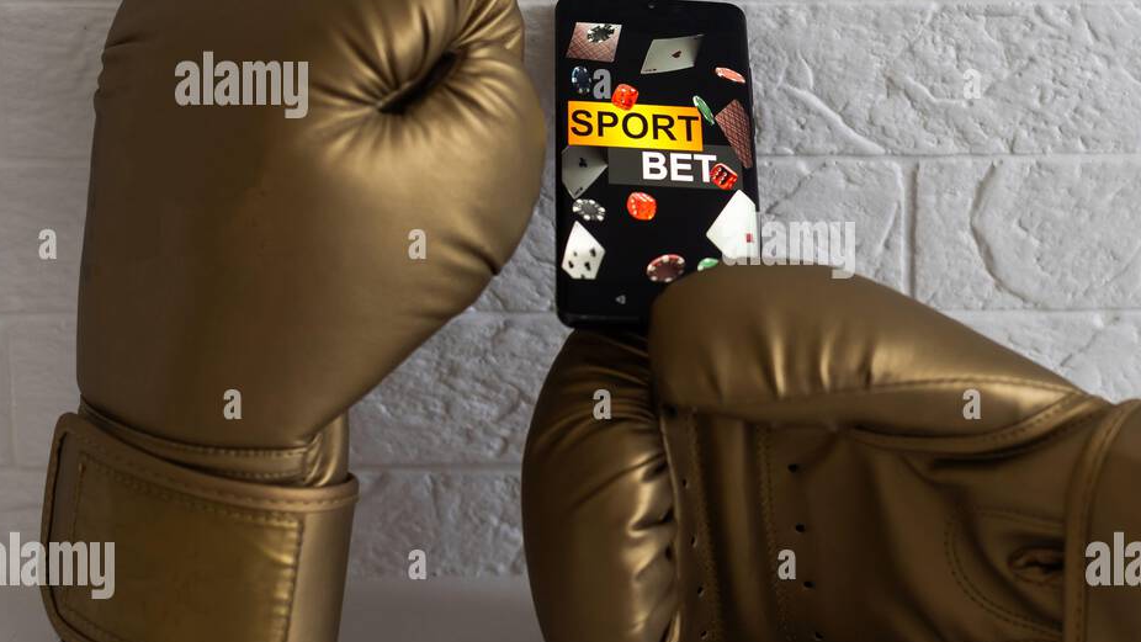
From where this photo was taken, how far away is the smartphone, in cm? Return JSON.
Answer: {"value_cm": 107.1}
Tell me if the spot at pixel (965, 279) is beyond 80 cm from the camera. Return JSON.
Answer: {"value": true}
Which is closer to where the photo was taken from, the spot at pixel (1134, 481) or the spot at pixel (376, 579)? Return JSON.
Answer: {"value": "spot at pixel (1134, 481)"}
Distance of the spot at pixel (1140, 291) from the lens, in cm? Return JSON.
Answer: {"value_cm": 114.3}
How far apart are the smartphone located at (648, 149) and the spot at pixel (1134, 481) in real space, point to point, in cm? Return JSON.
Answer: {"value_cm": 28.4}
